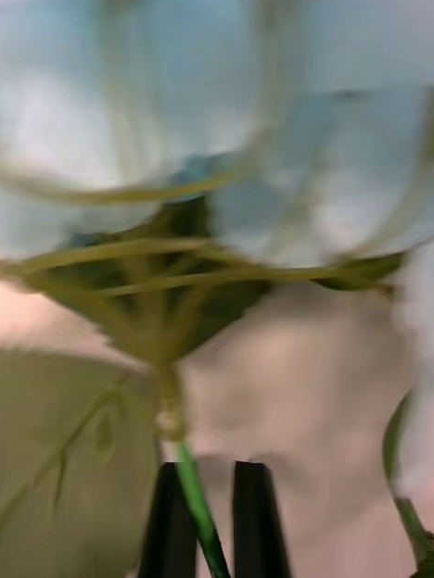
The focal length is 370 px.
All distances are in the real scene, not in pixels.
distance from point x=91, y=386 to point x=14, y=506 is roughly 4.2 cm
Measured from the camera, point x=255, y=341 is 11.3 cm away.
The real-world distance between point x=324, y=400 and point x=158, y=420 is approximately 5.1 cm.
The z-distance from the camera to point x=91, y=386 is 11.0 cm.
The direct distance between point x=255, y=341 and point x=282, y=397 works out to 2.0 cm.
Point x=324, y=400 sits 11.3 cm from the camera.
